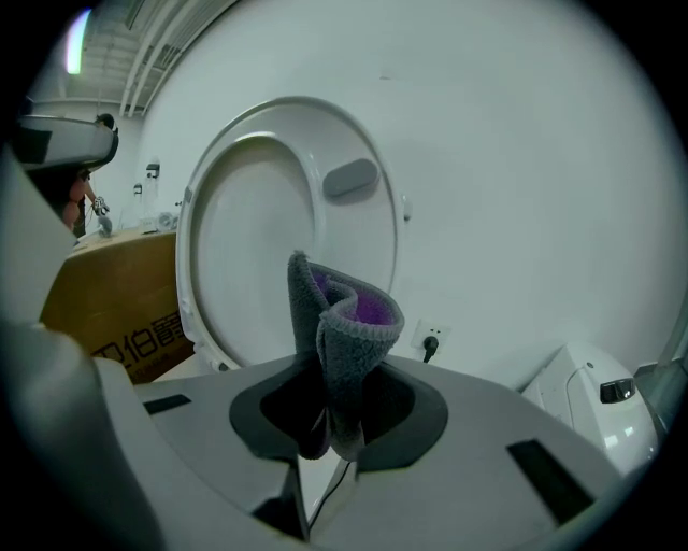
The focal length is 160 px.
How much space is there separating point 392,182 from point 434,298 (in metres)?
0.301

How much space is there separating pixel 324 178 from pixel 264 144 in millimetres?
94

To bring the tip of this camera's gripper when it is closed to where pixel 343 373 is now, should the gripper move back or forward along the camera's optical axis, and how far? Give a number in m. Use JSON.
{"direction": "back", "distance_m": 0.030}

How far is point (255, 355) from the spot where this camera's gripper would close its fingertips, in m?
0.170

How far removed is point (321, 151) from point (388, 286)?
0.386ft

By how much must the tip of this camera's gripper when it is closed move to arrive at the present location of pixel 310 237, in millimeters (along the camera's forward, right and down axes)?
(33, -23, -84)

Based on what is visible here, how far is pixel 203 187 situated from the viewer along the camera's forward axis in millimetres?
174

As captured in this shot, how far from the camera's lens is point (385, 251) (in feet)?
0.351

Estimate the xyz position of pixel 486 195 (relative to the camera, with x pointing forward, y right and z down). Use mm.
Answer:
(237, 275, -150)

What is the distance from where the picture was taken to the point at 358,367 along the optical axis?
2.93 inches

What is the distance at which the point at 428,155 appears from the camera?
256 millimetres

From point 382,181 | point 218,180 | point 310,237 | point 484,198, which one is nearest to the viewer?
point 382,181

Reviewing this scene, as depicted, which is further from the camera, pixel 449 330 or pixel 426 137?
pixel 449 330

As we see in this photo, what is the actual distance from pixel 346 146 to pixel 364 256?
85 mm

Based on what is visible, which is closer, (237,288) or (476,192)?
(237,288)

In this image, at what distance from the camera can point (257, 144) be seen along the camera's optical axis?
5.40 inches

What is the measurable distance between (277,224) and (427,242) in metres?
0.278

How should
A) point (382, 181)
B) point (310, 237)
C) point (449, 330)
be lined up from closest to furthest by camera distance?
point (382, 181) → point (310, 237) → point (449, 330)

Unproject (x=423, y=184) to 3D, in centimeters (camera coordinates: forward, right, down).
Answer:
(27.6, 15.3, -17.2)

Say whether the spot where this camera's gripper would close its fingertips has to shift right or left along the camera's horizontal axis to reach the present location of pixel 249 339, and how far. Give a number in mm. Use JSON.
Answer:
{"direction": "left", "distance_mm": 126}

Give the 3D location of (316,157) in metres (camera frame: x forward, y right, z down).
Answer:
(0.114, -0.023, -0.093)

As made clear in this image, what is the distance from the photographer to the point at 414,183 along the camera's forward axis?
0.922 feet

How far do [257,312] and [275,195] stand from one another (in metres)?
0.139

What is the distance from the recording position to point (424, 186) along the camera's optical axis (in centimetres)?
27.7

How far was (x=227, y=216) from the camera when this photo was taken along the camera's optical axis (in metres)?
0.177

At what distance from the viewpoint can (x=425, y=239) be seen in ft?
0.991

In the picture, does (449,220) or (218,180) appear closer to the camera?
(218,180)
